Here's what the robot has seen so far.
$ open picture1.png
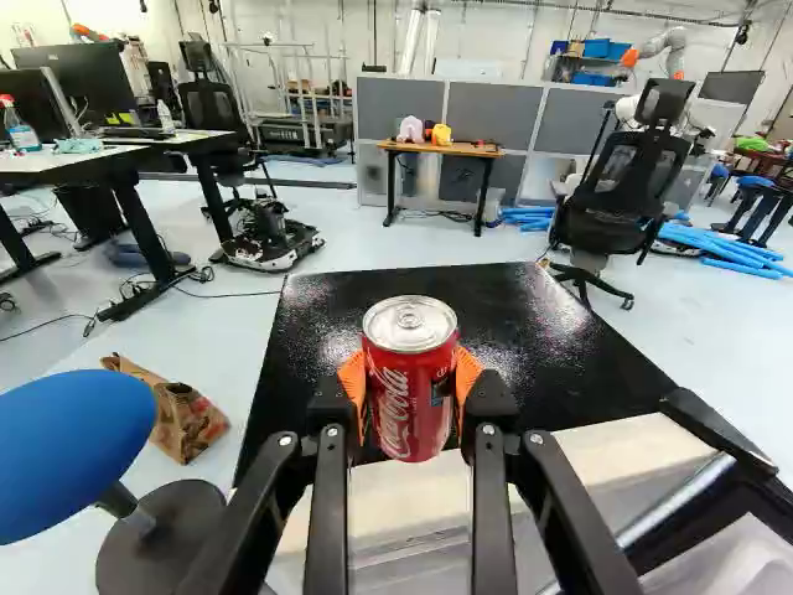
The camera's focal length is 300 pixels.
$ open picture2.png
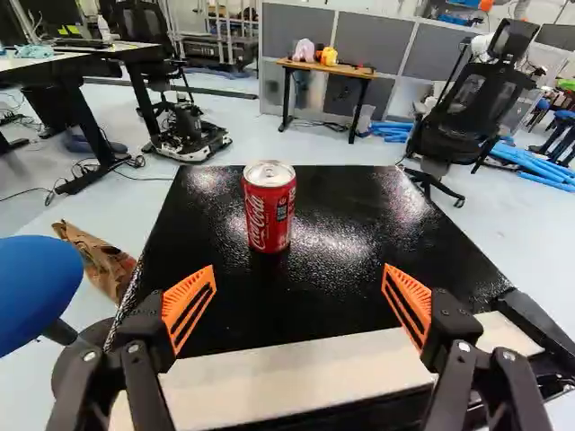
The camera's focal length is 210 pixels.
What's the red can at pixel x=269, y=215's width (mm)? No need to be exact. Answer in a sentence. For the red can at pixel x=269, y=215, the width is 55 millimeters.
